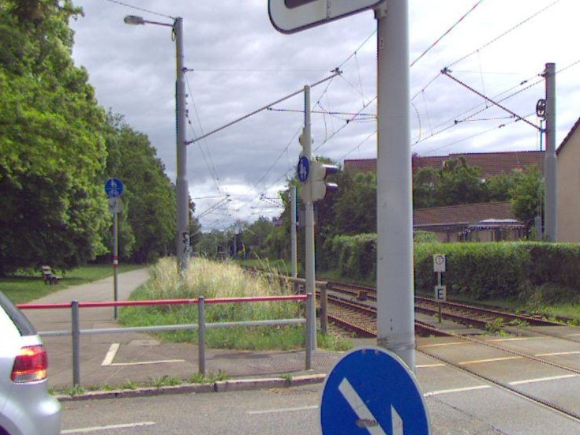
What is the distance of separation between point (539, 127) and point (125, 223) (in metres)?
57.0

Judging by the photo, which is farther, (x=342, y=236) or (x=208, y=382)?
(x=342, y=236)

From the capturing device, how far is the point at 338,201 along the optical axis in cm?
5842

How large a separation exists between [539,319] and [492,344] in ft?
22.5

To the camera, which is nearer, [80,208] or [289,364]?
[289,364]

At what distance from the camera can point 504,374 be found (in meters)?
9.64

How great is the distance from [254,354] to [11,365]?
682 cm

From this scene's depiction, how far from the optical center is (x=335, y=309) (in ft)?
74.5

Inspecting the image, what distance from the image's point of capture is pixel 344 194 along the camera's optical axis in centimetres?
5843

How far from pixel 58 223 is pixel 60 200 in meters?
2.40

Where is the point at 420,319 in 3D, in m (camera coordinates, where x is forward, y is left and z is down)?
(17.27, -2.91, 2.18)

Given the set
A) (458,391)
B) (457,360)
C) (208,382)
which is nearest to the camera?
(458,391)

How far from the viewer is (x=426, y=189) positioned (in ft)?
227

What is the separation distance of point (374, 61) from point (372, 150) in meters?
0.32

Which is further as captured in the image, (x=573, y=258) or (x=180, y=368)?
(x=573, y=258)

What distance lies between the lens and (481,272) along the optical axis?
87.5ft

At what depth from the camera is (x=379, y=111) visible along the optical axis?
2.93m

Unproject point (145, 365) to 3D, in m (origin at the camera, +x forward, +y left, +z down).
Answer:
(9.83, 1.86, 1.82)

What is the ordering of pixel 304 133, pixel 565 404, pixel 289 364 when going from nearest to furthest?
pixel 565 404, pixel 289 364, pixel 304 133

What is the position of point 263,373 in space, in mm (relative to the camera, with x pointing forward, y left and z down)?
(9619, 326, 1866)

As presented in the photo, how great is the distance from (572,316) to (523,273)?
4351 mm

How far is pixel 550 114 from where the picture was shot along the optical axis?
2482 centimetres

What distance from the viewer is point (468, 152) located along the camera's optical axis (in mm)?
78519
